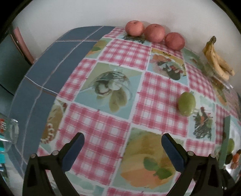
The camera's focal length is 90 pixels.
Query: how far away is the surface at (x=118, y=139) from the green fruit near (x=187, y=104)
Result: 14.2 cm.
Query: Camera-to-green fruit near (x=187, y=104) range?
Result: 14.3 cm.
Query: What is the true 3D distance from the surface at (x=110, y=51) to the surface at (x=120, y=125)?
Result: 20.5 cm.
